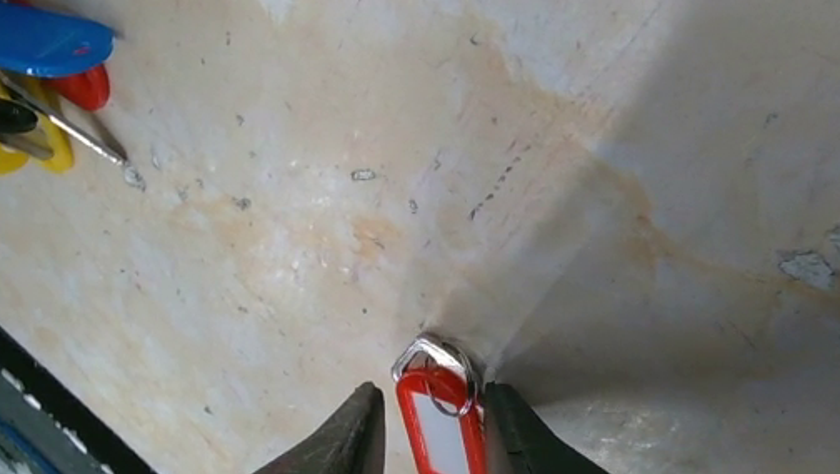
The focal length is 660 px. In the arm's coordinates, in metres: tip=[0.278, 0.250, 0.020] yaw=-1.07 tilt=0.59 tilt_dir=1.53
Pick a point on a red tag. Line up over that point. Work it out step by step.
Red tag: pixel (445, 441)
Where the gripper would land: (441, 391)
Gap right in the picture ≈ 0.001 m
Gap up in the picture ≈ -0.017 m
Picture right, in the arm's axes = (cos(yaw), sin(yaw)) = (cos(-1.07), sin(-1.07)) = (0.480, -0.877)
Picture up, in the arm's axes = (-sin(yaw), cos(yaw)) = (0.877, 0.480)
Move = gap right × picture right + gap up × picture up = 0.001 × (0.480, -0.877) + (-0.017) × (0.877, 0.480) = (-0.014, -0.009) m
New position = tip + move = (0.278, 0.250) + (-0.014, -0.009) = (0.264, 0.241) m
Distance to move = √((-0.014)² + (-0.009)²) = 0.017 m
Already lined up (within 0.02 m)? 0.017 < 0.02, so yes
